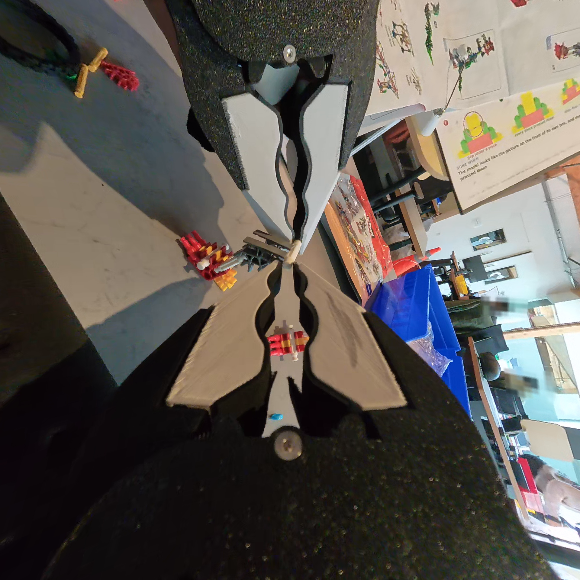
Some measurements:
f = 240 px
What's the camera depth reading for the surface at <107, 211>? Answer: ~14.6cm
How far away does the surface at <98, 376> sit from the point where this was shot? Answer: ~11.0cm
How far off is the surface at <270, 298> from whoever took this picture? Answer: ~10.3cm
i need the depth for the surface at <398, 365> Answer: ~7.4cm
